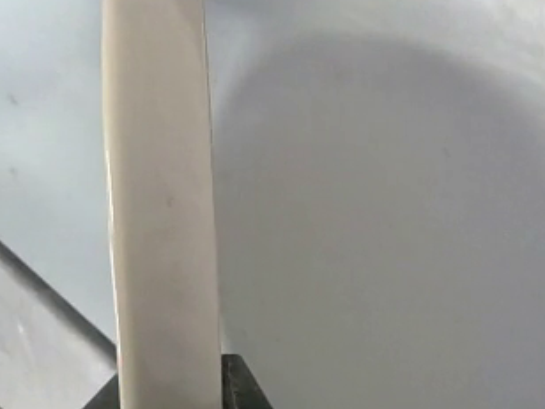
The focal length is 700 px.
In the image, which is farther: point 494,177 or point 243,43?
point 243,43

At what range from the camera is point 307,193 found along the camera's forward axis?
274 mm

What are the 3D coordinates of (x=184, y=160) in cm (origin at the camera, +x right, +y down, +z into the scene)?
(-1.3, -0.6, 10.0)

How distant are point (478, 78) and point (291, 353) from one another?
124mm

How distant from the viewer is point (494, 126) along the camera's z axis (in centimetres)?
23.1

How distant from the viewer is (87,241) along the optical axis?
35.9 centimetres

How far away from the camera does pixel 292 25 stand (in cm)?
27.6

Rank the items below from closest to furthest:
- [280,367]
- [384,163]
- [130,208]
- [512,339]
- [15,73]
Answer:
[130,208], [512,339], [384,163], [280,367], [15,73]

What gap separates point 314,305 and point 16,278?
0.21m

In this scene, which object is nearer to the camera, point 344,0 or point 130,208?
point 130,208

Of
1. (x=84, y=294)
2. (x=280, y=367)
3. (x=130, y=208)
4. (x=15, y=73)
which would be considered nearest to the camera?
(x=130, y=208)

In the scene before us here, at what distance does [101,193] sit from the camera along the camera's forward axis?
0.35m

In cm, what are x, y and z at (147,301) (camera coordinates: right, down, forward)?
(-1.8, 1.4, 9.6)

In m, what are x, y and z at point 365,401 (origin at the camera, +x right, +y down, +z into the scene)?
(0.035, 0.074, 0.259)

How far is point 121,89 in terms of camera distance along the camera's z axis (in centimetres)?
9.9

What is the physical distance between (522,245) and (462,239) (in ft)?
0.06

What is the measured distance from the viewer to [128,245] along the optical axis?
0.10 m

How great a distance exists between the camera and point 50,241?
38.0cm

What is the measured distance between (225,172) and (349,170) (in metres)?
0.06

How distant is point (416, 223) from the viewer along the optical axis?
0.25 m

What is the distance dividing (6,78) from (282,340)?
0.763 ft

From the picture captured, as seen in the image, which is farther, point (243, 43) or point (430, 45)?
point (243, 43)
